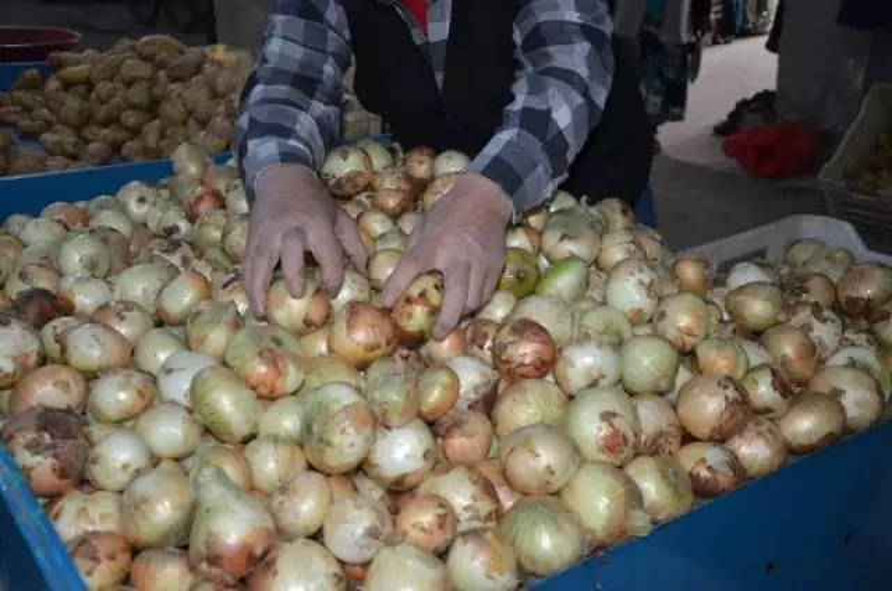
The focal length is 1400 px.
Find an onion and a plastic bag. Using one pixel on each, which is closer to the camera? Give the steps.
Onion: pixel (227, 528), depth ≈ 112.6 cm
Plastic bag: pixel (774, 149), depth ≈ 418.1 cm
Comparison: 112.6 < 418.1
Closer to the camera: onion
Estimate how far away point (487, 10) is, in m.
1.70
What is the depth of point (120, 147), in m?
2.68
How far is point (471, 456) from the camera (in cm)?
126.1
